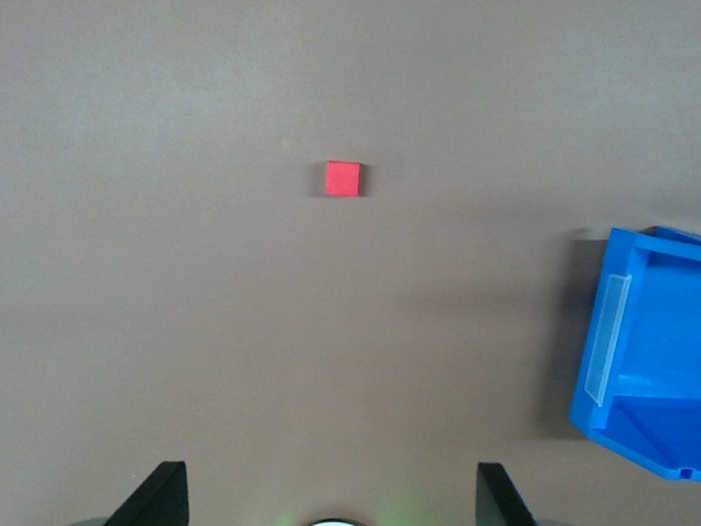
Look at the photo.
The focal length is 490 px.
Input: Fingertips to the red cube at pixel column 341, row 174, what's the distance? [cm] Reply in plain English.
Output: Straight-line range from the fingertips to the red cube at pixel column 341, row 174: 42.2 cm.
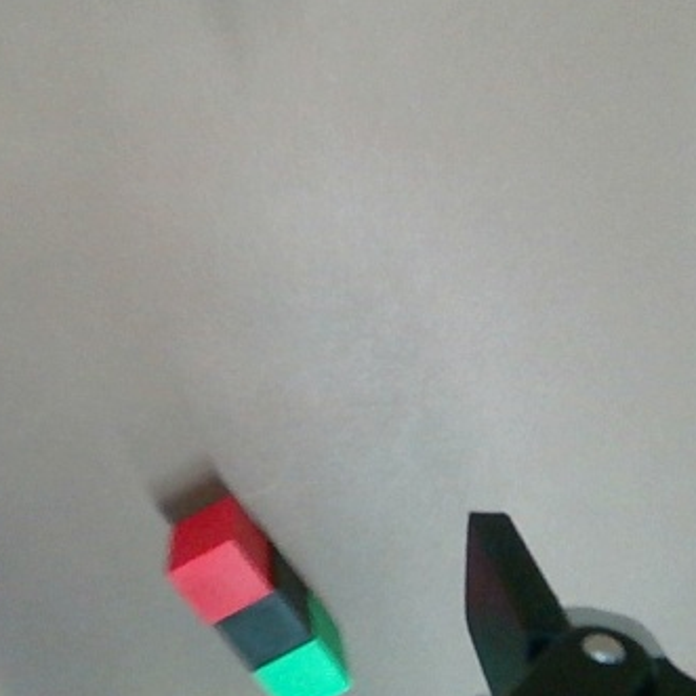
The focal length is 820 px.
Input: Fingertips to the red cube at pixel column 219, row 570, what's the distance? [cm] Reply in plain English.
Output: Straight-line range from the fingertips to the red cube at pixel column 219, row 570: 20.4 cm.
